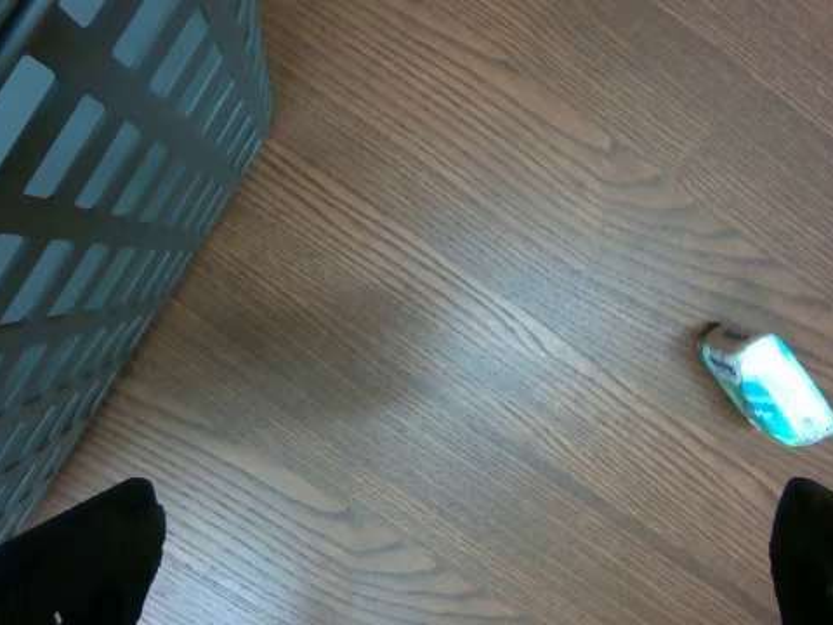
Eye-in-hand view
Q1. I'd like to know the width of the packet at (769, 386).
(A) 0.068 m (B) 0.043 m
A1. B

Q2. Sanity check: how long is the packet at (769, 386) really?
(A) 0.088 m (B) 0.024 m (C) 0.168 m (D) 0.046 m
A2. A

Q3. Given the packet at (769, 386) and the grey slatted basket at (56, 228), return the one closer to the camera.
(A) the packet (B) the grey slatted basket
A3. B

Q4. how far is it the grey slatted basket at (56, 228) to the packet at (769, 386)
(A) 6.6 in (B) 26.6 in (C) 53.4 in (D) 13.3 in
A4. D

